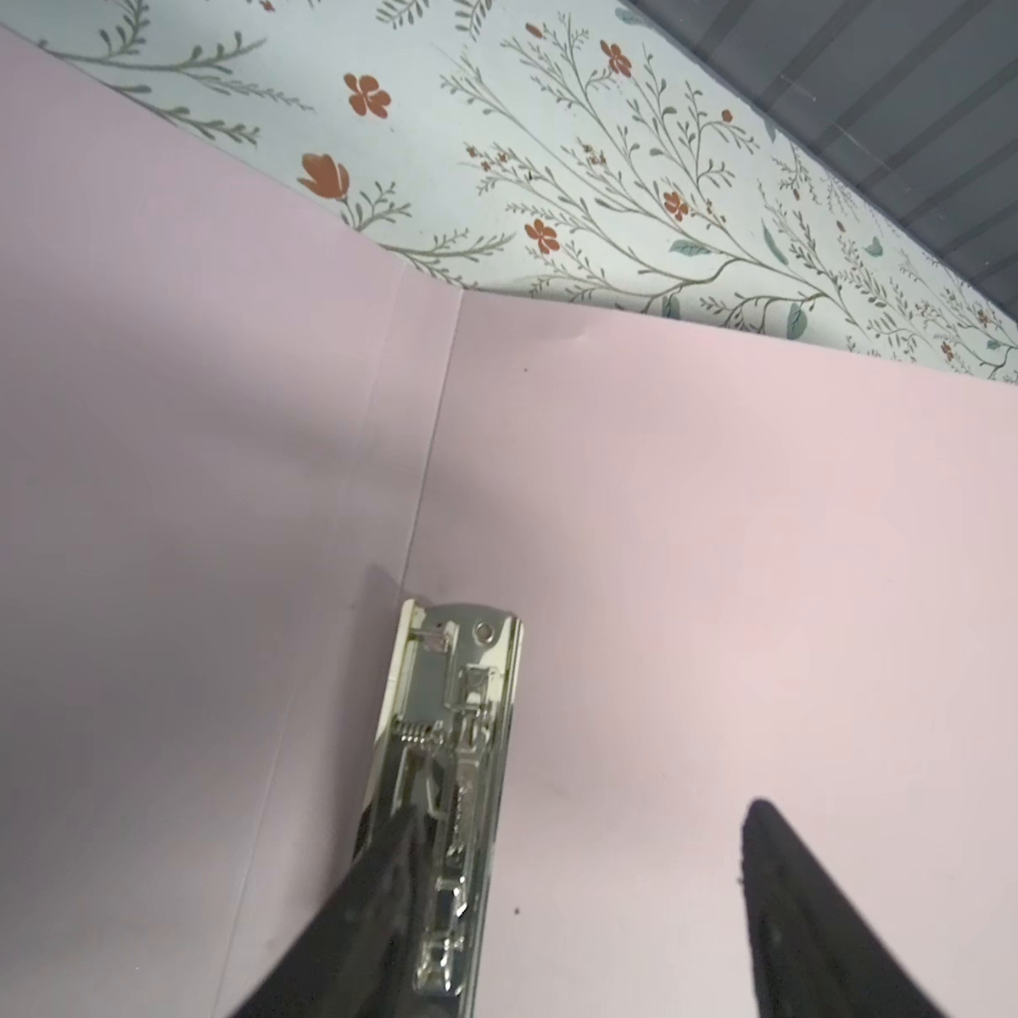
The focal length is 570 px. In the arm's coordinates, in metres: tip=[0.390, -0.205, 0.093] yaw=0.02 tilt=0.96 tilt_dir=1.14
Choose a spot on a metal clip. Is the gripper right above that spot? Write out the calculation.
Metal clip: at (460, 705)
Where the gripper would land: (442, 805)
Gap right in the image ~ 0.002 m
Gap up in the image ~ 0.023 m
Image right, in the arm's axes = (cos(yaw), sin(yaw)) = (cos(0.02), sin(0.02)) = (1.000, 0.020)
Image up, in the arm's axes = (-sin(yaw), cos(yaw)) = (-0.020, 1.000)
Move = gap right * image right + gap up * image up = 0.002 * (1.000, 0.020) + 0.023 * (-0.020, 1.000) = (0.002, 0.023) m
New position = tip + move = (0.390, -0.205) + (0.002, 0.023) = (0.392, -0.182) m
Length of the move = sqrt(0.002**2 + 0.023**2) = 0.023 m
Lined up (within 0.02 m)? 0.023 >= 0.02, so no
